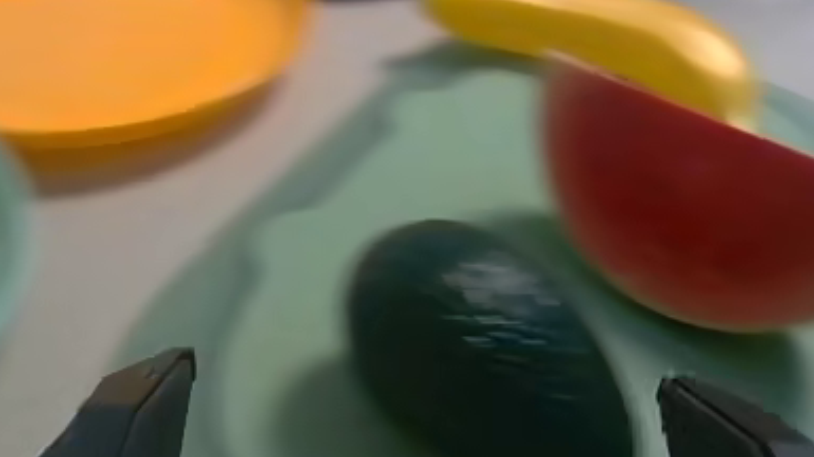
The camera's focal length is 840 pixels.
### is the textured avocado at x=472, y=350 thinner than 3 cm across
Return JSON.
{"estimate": false}

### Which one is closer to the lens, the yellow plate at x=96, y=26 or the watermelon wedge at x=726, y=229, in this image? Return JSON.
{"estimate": "watermelon wedge"}

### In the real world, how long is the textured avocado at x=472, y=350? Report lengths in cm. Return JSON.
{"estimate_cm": 7.9}

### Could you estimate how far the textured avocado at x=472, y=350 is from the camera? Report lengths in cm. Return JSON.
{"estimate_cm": 19.1}

